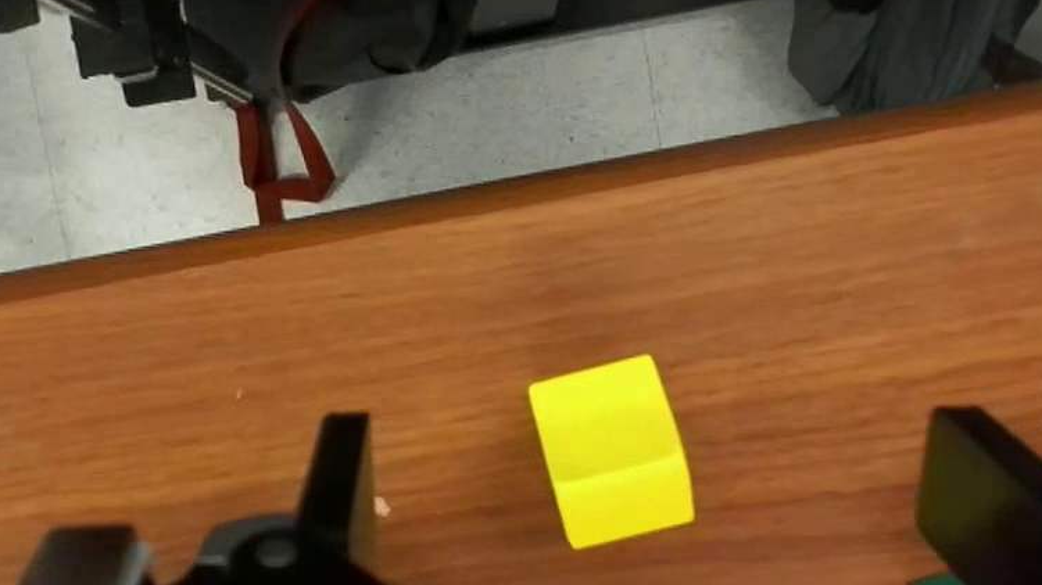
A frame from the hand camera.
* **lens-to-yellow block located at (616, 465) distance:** 21cm
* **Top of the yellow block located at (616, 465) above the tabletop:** 5cm
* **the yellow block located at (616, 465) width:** 3cm
